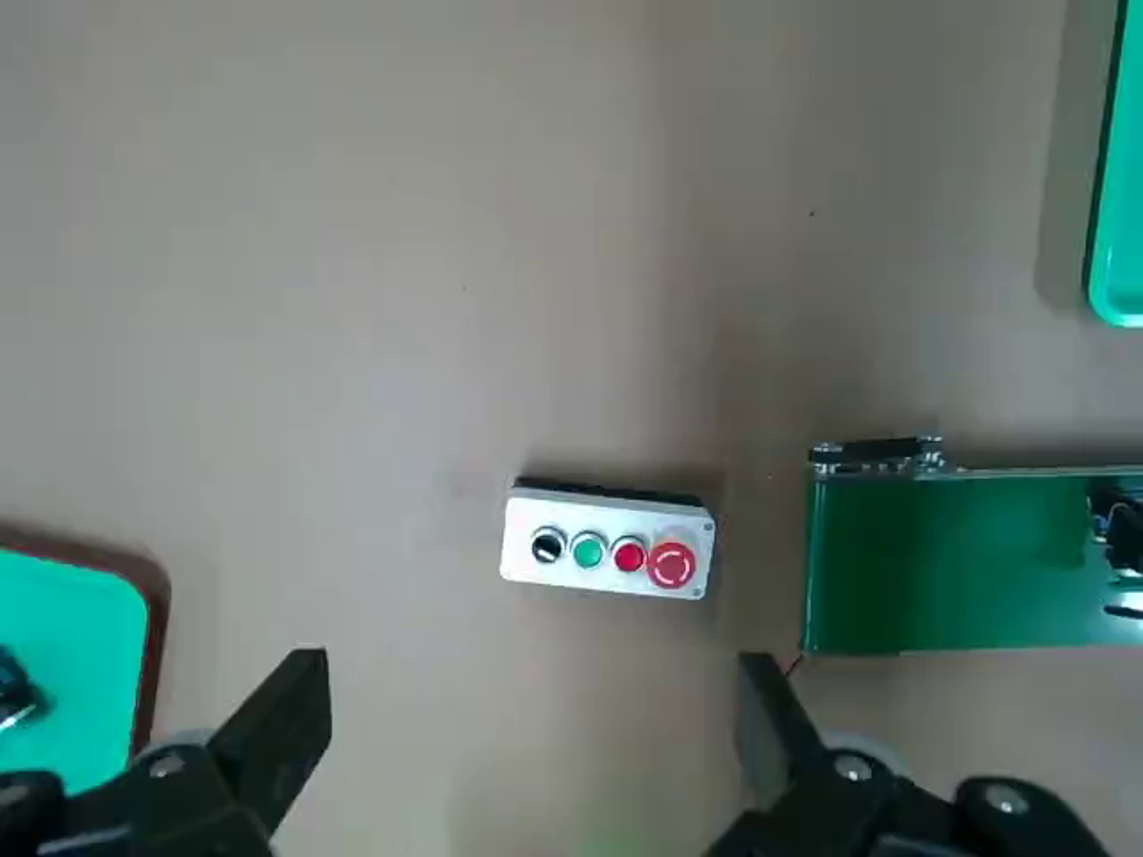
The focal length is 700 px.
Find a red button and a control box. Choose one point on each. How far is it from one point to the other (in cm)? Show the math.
Red button: pixel (672, 563), depth ≈ 54.7 cm
Control box: pixel (633, 543), depth ≈ 55.5 cm
Gap in the image plane ≈ 3.4 cm
Depth gap = 55.5 - 54.7 = 0.8 cm
Total distance = sqrt(gap in the image plane^2 + depth gap^2) = sqrt(3.4^2 + 0.8^2) = 3.5 cm
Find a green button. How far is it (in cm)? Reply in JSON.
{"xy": [590, 549], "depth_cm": 55.3}
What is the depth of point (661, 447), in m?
0.62
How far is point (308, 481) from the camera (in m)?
0.62
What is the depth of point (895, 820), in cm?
8.9
